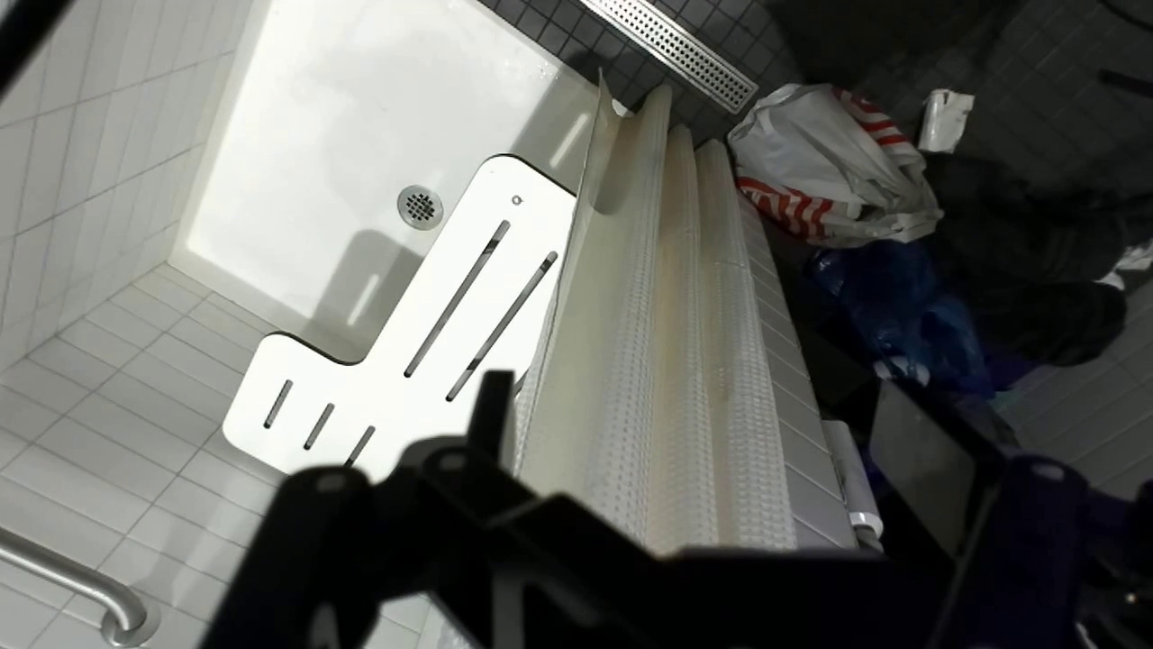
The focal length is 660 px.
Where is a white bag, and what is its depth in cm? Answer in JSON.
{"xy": [830, 165], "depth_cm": 139.9}
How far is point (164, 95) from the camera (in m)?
1.367
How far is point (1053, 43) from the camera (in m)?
1.422
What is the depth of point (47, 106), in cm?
103.1
